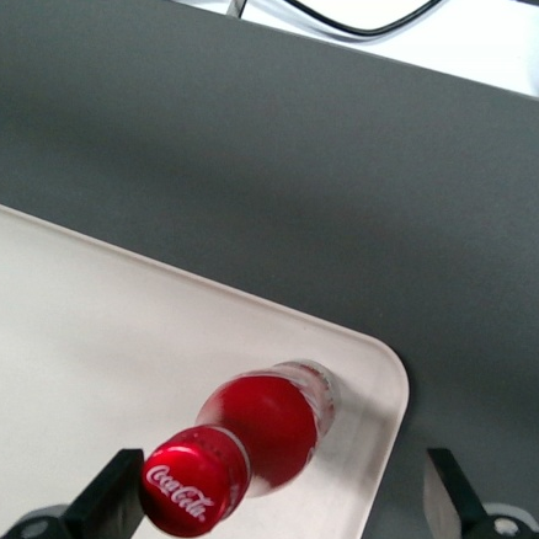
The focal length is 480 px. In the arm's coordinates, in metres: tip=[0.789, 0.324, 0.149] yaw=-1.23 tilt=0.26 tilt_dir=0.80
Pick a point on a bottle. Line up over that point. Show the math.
Bottle: at (259, 430)
Where the gripper would land: (294, 439)
Offset right in the image ≈ -0.012 m
Offset up in the image ≈ 0.005 m
Image right, in the arm's axes = (cos(yaw), sin(yaw)) = (cos(-1.23), sin(-1.23)) = (0.334, -0.942)
Image up, in the arm's axes = (-sin(yaw), cos(yaw)) = (0.942, 0.334)
Move = offset right × image right + offset up × image up = -0.012 × (0.334, -0.942) + 0.005 × (0.942, 0.334) = (0.001, 0.013) m
Target = tip + move = (0.789, 0.324) + (0.001, 0.013) = (0.790, 0.337) m
Distance to move = √(0.001² + 0.013²) = 0.013 m
Already lined up (within 0.02 m)? 0.013 < 0.02, so yes
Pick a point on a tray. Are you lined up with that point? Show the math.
Tray: at (64, 348)
Where the gripper would land: (294, 439)
Offset right in the image ≈ -0.185 m
Offset up in the image ≈ 0.037 m
Image right, in the arm's axes = (cos(yaw), sin(yaw)) = (cos(-1.23), sin(-1.23)) = (0.334, -0.942)
Image up, in the arm's axes = (-sin(yaw), cos(yaw)) = (0.942, 0.334)
Move = offset right × image right + offset up × image up = -0.185 × (0.334, -0.942) + 0.037 × (0.942, 0.334) = (-0.027, 0.187) m
Target = tip + move = (0.789, 0.324) + (-0.027, 0.187) = (0.762, 0.511) m
Distance to move = √((-0.027)² + 0.187²) = 0.189 m
Lined up (within 0.02 m)? 0.189 ≥ 0.02, so no
